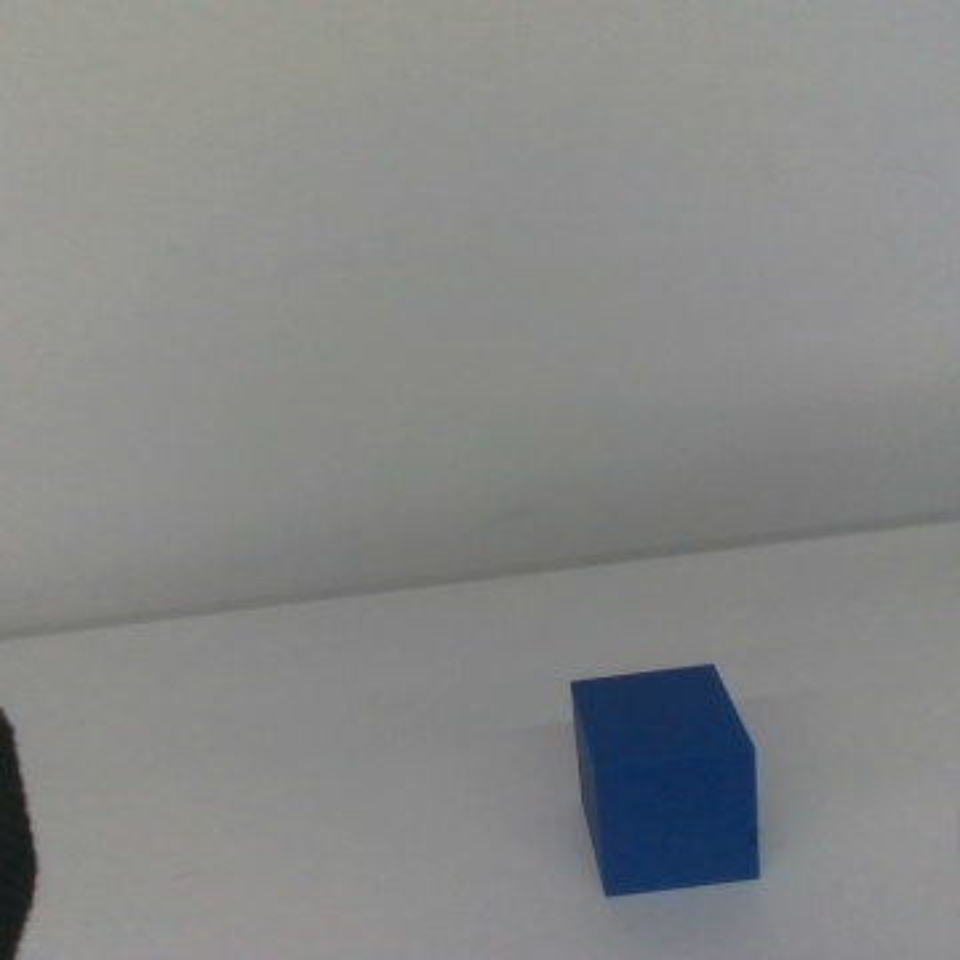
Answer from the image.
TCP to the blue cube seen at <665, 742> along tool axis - 0.22m.
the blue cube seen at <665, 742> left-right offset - Right by 0.06m.
